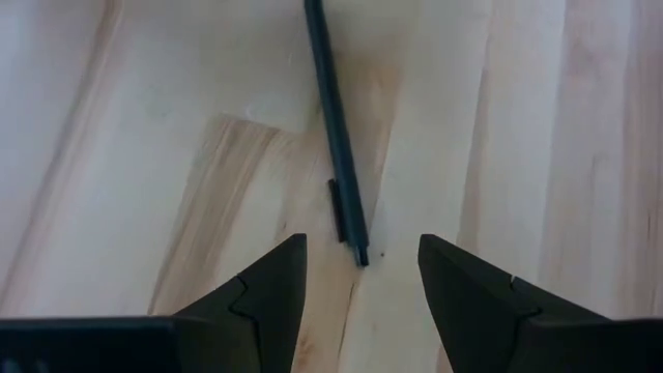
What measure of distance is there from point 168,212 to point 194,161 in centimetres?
2.5

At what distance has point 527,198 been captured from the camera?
17.6 cm

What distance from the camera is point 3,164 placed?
0.14 metres

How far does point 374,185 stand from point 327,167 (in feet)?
0.08

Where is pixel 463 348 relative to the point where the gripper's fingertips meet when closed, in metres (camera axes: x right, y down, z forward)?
(0.020, 0.018, -0.032)

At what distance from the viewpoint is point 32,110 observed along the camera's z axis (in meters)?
0.14

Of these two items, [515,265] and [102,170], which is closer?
[102,170]

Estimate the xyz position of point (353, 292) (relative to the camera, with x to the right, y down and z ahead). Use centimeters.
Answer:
(0.9, 4.7, 15.4)

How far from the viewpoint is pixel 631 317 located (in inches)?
7.14

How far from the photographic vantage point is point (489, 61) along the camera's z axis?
185 mm

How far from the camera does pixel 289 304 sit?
0.08 metres

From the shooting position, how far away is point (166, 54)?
0.16 metres

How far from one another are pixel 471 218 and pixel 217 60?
147 millimetres

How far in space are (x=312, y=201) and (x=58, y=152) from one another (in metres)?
0.11

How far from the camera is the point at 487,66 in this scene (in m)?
0.18

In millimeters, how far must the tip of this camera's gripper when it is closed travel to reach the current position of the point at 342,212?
49

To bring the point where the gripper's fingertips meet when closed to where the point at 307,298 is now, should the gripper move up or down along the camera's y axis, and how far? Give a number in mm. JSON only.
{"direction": "down", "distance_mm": 30}

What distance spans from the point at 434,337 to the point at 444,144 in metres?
0.10

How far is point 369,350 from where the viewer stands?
0.498ft

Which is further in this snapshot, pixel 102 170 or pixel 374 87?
pixel 374 87

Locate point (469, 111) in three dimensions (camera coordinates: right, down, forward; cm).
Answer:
(7.2, -4.2, 17.8)

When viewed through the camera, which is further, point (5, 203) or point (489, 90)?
point (489, 90)

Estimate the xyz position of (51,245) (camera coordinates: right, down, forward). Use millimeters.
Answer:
(-117, 23, 137)

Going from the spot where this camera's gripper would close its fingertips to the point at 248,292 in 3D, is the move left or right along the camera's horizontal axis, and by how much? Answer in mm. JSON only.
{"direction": "left", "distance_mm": 27}

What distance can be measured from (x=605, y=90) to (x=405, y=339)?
0.18 metres
